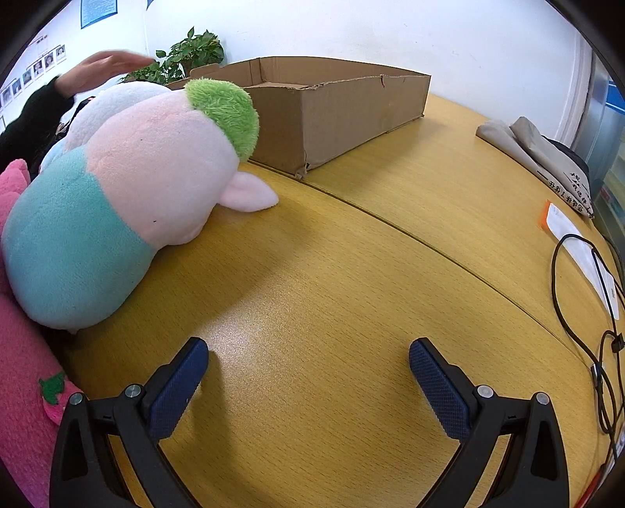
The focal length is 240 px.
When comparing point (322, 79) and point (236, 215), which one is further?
point (322, 79)

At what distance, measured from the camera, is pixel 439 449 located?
78 millimetres

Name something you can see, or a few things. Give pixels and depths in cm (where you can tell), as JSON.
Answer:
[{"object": "pink plush", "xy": [19, 375]}, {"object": "shallow cardboard box", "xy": [332, 113], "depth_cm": 17.0}, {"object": "potted plant", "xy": [183, 58]}]

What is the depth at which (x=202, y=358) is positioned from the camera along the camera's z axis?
3.92 inches

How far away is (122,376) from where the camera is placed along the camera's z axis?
0.098 metres

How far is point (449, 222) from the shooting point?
0.169 meters

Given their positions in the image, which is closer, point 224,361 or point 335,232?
point 224,361

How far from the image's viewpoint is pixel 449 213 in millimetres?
175

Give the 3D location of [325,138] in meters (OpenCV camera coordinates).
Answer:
(0.014, -0.112, 0.184)

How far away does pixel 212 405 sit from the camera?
96 millimetres

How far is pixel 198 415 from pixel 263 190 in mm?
145

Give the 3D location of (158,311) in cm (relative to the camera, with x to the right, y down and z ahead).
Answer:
(-9.2, 2.6, 12.5)

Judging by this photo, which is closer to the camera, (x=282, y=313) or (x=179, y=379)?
(x=179, y=379)

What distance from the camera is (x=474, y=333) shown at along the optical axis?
0.372 feet

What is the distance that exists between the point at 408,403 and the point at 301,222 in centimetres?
13.1

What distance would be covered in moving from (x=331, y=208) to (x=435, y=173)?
0.446 feet

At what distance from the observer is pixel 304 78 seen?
0.434 meters

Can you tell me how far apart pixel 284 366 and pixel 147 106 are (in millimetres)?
149
